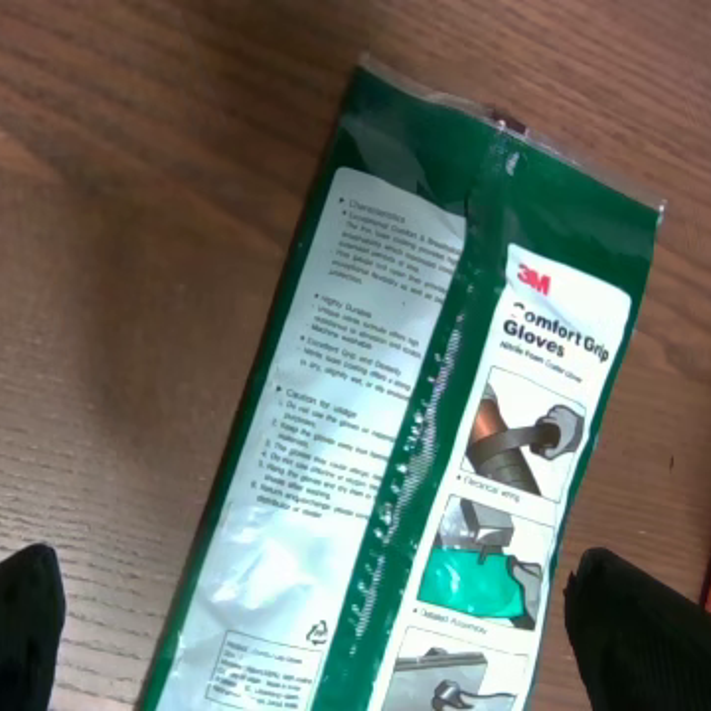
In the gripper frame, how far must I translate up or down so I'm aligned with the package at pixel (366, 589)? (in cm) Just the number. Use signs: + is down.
+9.4
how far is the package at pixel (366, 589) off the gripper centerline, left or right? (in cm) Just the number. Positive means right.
+1.9
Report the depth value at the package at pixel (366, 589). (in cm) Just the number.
21.6
